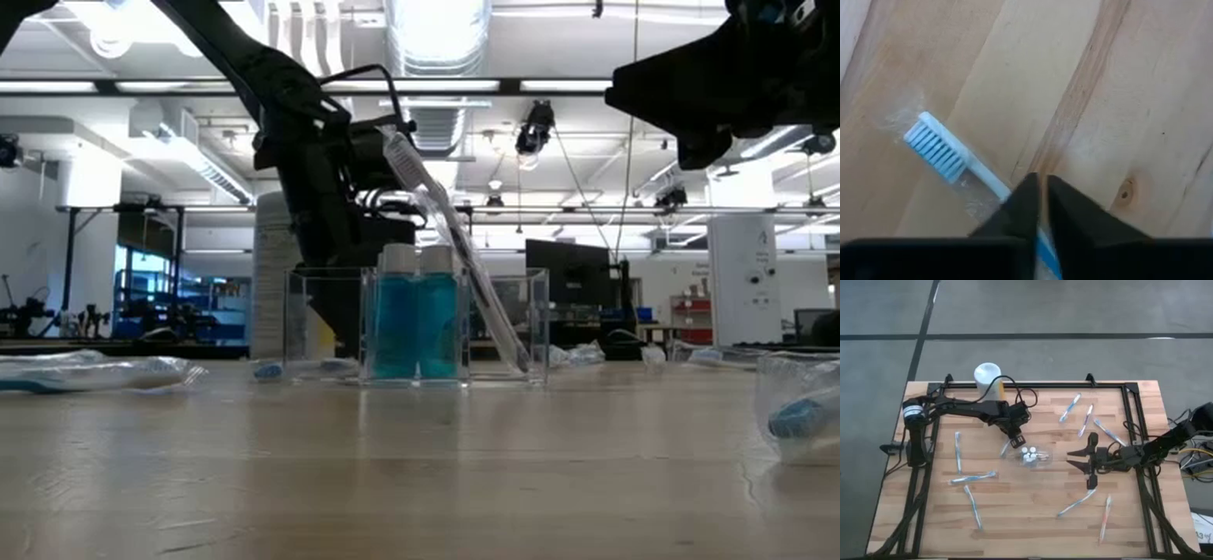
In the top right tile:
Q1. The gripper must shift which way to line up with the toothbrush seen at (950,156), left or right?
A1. Left, I think.

